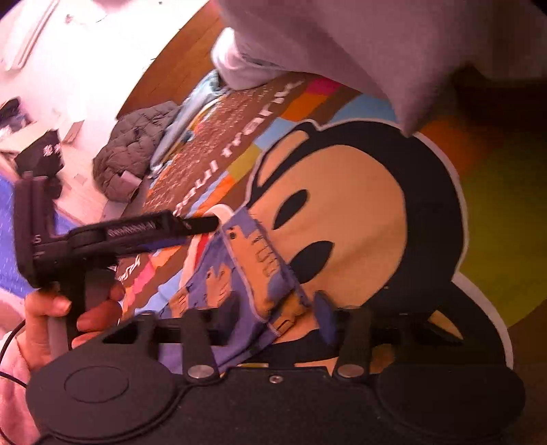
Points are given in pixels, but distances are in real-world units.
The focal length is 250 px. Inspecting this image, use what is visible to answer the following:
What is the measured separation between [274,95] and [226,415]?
1.750 ft

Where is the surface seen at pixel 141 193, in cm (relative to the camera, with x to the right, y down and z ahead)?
(-84.9, -27.2, 143.8)

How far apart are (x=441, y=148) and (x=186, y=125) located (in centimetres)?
147.9

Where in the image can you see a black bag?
(41, 154)

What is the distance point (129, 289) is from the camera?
57.8 cm

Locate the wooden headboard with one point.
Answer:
(178,58)

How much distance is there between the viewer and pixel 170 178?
0.990 m

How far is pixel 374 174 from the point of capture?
0.174 metres

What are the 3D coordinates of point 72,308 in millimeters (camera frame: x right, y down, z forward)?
(-168, 60, 155)

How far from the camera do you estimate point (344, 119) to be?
0.774 ft

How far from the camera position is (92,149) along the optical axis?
5.467 ft

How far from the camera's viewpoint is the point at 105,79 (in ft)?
4.464

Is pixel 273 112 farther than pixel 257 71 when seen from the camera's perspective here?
No

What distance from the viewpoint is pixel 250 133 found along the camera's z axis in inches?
17.38

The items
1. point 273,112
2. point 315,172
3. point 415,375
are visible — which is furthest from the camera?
point 273,112

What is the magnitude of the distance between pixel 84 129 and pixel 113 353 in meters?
2.332

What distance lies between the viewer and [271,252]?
19.8 centimetres

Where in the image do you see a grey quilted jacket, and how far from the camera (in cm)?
[130, 151], 130.1 cm

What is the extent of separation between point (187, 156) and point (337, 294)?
0.954m

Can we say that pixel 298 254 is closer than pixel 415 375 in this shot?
No
